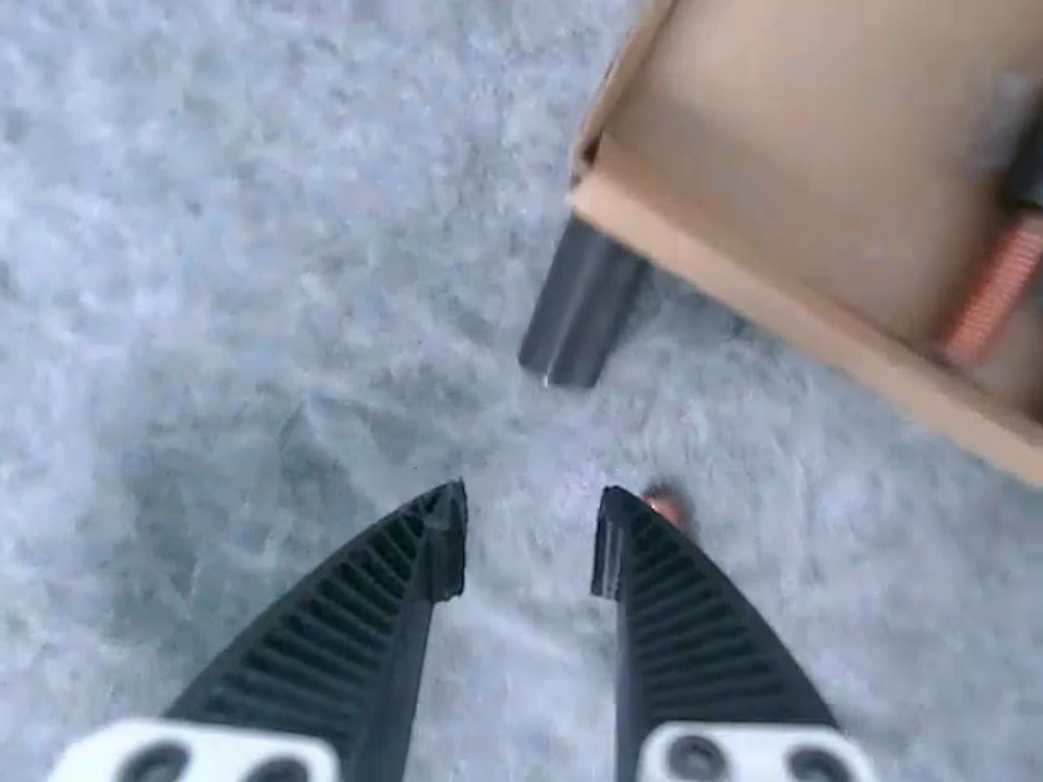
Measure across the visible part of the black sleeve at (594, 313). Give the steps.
True span ~ 2.0 cm
Edges: (541, 291), (625, 326)
Span in the image = sqrt((625 - 541)**2 + (326 - 291)**2) = 91 px
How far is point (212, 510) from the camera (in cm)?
17.9
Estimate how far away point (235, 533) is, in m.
0.181
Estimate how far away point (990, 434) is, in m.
0.118
